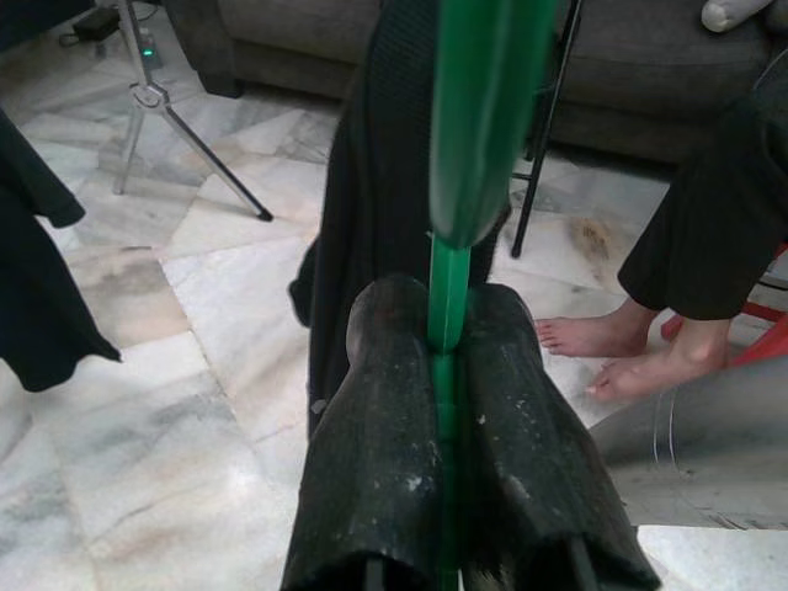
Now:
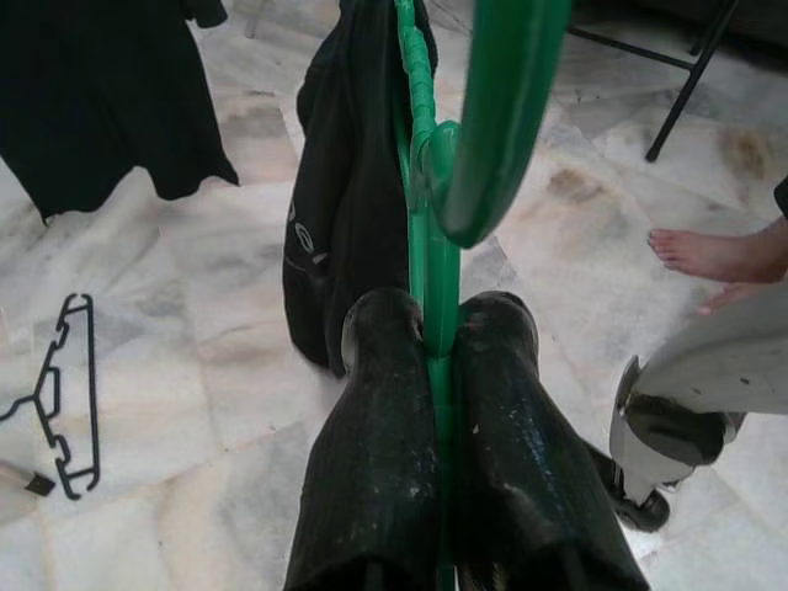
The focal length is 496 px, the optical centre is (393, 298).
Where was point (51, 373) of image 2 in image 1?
out of view
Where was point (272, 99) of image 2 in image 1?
[149, 252]
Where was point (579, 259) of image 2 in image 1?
hidden
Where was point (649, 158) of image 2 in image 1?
[514, 255]
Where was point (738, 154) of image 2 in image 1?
[584, 240]
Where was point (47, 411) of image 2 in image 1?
out of view
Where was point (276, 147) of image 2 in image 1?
[159, 301]
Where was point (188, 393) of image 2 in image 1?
out of view
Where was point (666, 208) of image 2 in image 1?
[539, 298]
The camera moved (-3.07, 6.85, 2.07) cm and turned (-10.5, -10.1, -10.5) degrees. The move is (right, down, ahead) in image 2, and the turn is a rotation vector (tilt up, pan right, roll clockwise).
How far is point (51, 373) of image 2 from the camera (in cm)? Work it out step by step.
Same point in image 1: out of view, so can't triangulate
Depth ~ 84.7 cm
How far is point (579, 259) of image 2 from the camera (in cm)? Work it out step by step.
Same point in image 1: hidden, so can't triangulate
Depth ~ 95.5 cm
